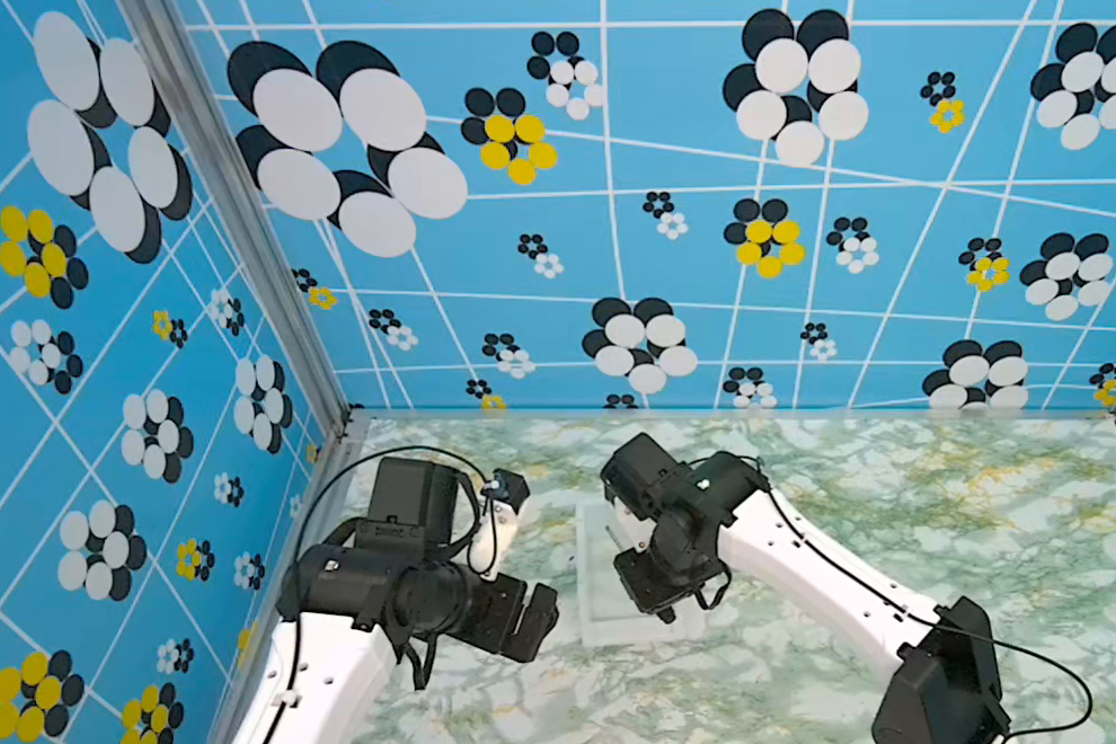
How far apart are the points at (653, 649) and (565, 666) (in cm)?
10.5
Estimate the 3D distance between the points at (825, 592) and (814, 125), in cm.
58.1
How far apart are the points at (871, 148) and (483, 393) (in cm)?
64.3
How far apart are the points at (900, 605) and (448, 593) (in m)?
0.341
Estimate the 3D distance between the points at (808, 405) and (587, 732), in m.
0.597
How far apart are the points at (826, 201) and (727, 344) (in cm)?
24.8
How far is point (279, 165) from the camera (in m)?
0.962
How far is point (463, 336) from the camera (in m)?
1.170
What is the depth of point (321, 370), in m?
1.180
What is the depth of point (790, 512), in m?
0.672
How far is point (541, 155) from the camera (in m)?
0.963
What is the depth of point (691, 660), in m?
0.977
